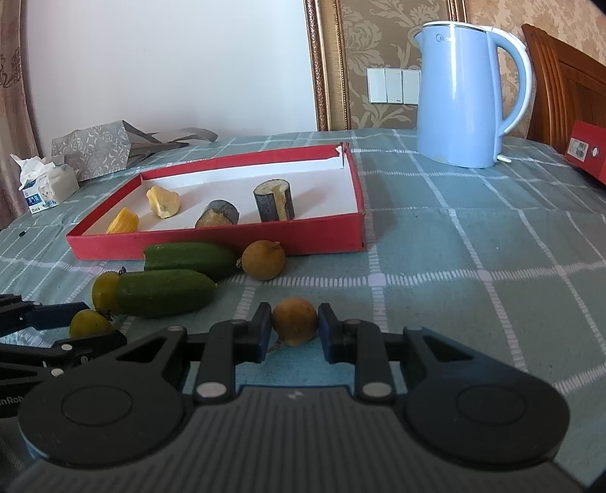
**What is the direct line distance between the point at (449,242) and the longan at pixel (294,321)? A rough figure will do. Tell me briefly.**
Straight-line distance, the point at (449,242) to the longan at pixel (294,321): 17 cm.

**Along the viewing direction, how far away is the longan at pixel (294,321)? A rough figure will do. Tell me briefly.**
The z-distance from the camera to the longan at pixel (294,321) is 13 cm.

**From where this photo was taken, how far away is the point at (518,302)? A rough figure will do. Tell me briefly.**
From the viewpoint of this photo, the point at (518,302) is 15 cm away.

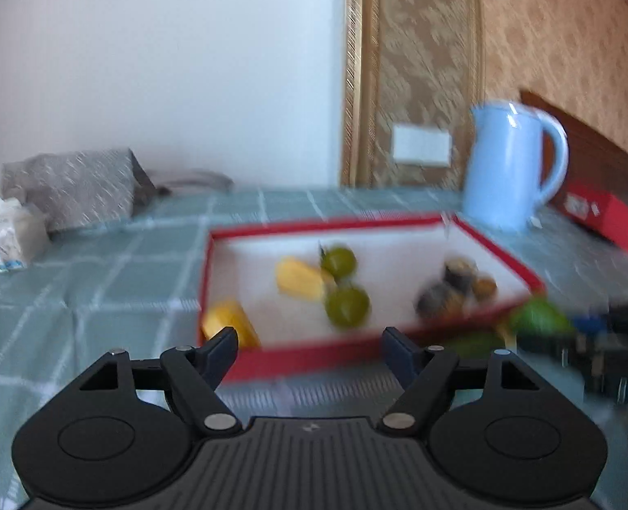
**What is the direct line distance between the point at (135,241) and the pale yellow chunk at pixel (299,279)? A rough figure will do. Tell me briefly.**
Straight-line distance, the point at (135,241) to the pale yellow chunk at pixel (299,279): 26 cm.

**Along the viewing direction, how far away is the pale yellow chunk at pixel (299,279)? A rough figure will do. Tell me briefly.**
The z-distance from the camera to the pale yellow chunk at pixel (299,279) is 26 cm.

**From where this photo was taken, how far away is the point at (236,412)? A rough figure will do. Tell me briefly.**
From the viewpoint of this photo, the point at (236,412) is 16 cm away.

